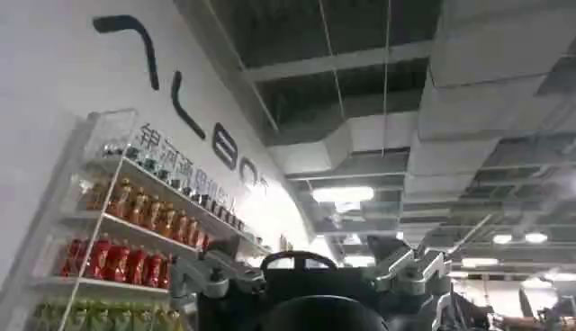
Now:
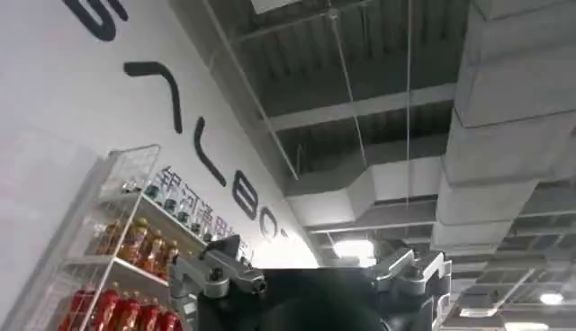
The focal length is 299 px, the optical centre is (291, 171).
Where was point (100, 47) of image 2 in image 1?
out of view
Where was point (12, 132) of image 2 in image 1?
out of view
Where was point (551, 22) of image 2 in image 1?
out of view
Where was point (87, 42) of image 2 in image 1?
out of view
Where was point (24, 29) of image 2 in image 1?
out of view
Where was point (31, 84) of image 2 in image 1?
out of view
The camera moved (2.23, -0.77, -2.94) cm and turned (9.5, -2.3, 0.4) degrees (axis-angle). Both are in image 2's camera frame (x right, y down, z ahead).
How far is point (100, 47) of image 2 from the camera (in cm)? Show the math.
In image 1: out of view, so can't triangulate
Depth ≈ 146.8 cm
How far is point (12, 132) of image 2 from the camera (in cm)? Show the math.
In image 1: out of view, so can't triangulate
Depth ≈ 105.9 cm
